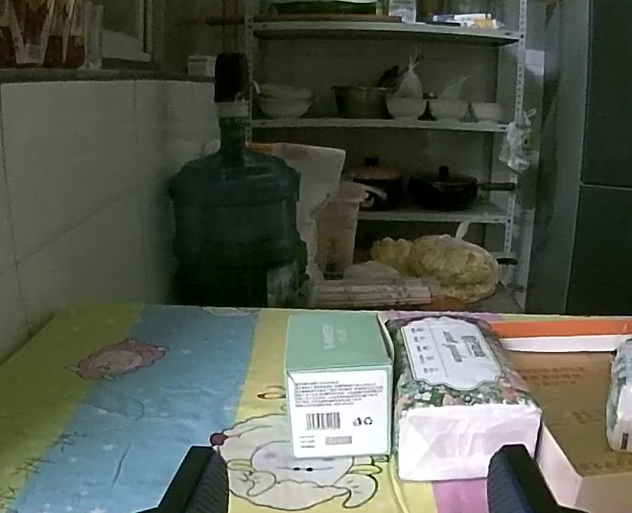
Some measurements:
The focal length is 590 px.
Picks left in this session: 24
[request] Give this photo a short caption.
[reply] Robot gripper facing a table in a storage area
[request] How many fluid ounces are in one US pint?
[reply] There are 16 US fluid ounces in one US pint.
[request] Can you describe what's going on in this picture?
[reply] A table with a colourful cartoon-patterned cover holds a green and white box, a pack with a floral wrapper and a shallow open box at the right. Behind it are a large water bottle and a metal shelf unit with bowls and pots. Two dark gripper fingers show at the bottom edge.
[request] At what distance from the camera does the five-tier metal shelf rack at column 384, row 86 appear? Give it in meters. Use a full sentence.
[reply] In camera coordinates, the five-tier metal shelf rack at column 384, row 86 has a depth of 2.27 m.
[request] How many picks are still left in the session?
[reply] 24 picks
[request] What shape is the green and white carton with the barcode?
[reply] It is a box shape with flat, rectangular sides.
